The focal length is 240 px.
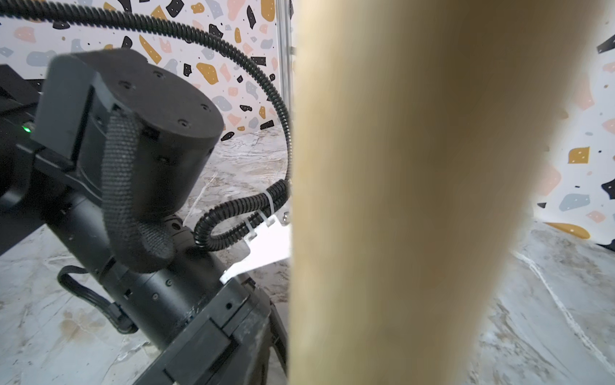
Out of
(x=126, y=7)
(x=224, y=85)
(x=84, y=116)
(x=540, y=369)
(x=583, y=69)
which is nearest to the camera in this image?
(x=84, y=116)

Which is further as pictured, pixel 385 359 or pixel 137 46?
pixel 137 46

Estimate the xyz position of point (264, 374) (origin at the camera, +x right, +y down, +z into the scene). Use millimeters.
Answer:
(-15, 59, 86)

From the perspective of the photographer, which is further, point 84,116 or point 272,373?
point 272,373

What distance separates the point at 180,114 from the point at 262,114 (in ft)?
2.461

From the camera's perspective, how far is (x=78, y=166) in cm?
12.8

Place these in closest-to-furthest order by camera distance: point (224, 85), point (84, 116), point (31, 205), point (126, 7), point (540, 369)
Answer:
point (84, 116) < point (31, 205) < point (540, 369) < point (126, 7) < point (224, 85)

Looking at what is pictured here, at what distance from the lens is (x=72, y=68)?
10.6 cm

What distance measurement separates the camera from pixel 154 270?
0.424 ft

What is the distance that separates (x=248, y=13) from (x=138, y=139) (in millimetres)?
740

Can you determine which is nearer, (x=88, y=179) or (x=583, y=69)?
(x=88, y=179)

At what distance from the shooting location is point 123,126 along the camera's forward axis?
10.5cm

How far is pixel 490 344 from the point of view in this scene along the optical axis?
0.844ft

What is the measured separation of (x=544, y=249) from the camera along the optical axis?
0.364 meters

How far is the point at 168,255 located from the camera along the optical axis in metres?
0.132

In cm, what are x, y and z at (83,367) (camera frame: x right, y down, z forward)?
(-22.2, 16.2, 25.0)

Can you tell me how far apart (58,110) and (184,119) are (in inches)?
2.10

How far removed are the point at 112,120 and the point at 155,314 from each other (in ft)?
0.321

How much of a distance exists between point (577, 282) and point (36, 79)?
0.958 meters

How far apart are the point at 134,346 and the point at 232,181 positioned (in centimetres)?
31.7

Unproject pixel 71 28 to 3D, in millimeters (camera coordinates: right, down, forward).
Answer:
(-463, -301, 492)

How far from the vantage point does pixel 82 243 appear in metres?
0.143

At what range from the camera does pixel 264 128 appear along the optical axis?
86.2 cm
